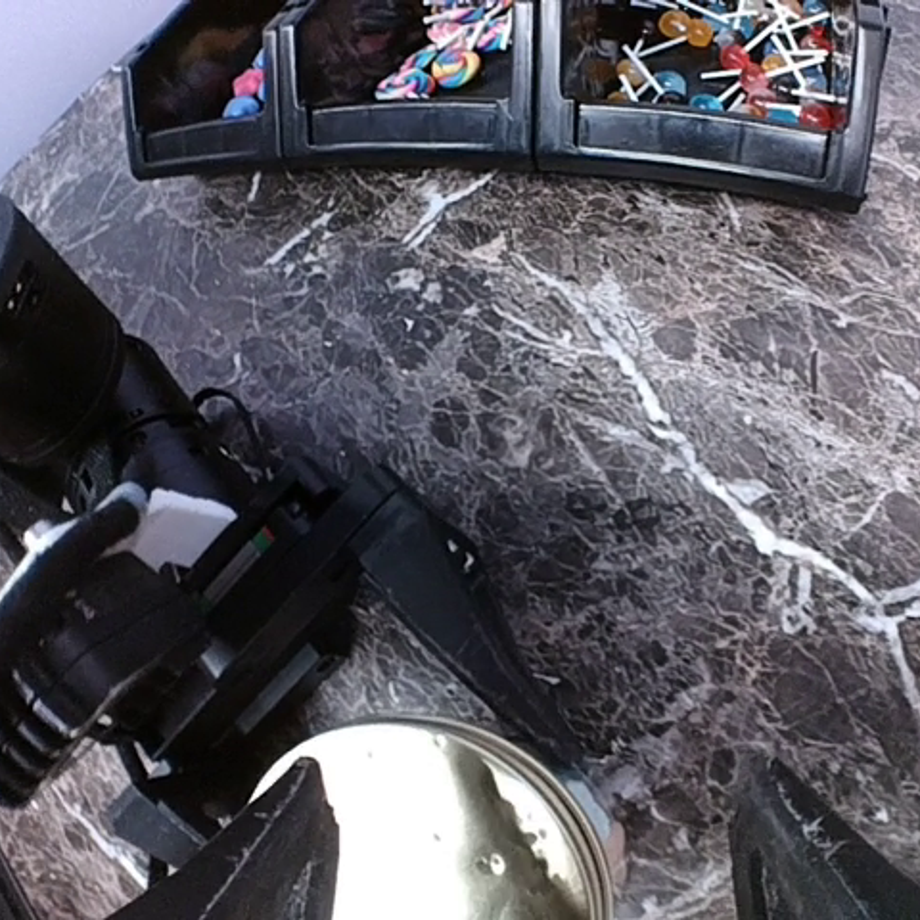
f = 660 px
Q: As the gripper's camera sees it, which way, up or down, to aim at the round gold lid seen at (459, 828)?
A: Needs to go down.
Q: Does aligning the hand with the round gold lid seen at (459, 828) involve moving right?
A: No
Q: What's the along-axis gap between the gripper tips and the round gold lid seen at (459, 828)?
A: Roughly 1.1 cm.
